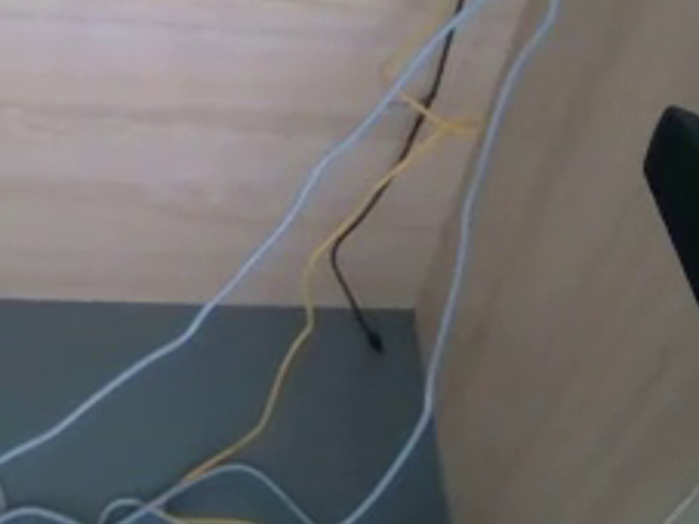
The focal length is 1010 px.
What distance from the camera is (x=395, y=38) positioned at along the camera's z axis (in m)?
0.967

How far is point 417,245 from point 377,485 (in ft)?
0.851

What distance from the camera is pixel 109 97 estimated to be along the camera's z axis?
0.982 meters

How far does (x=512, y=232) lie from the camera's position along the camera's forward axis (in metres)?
0.978

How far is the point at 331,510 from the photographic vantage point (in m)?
1.115

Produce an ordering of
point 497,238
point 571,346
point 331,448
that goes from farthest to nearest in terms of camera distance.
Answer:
point 331,448, point 497,238, point 571,346

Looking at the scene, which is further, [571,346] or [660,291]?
[571,346]

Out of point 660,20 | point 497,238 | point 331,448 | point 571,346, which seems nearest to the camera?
point 660,20

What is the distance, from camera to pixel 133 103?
0.989 meters

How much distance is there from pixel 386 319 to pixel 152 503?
0.351 metres

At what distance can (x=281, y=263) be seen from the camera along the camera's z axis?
3.887 feet

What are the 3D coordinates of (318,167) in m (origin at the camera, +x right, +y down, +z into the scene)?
(-0.032, -0.095, 1.079)

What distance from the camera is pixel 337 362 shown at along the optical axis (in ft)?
3.958

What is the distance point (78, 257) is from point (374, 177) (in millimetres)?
343

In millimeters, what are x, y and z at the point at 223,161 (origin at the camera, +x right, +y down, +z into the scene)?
(-128, -100, 1063)

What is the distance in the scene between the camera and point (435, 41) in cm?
96.4

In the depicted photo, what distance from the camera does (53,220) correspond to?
1104 millimetres

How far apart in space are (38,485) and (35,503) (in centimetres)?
1.9

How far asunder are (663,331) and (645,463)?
9.4 cm

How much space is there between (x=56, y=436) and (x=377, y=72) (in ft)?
1.658

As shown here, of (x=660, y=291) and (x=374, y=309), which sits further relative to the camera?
(x=374, y=309)

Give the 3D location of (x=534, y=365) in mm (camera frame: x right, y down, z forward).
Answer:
(154, 87, 940)
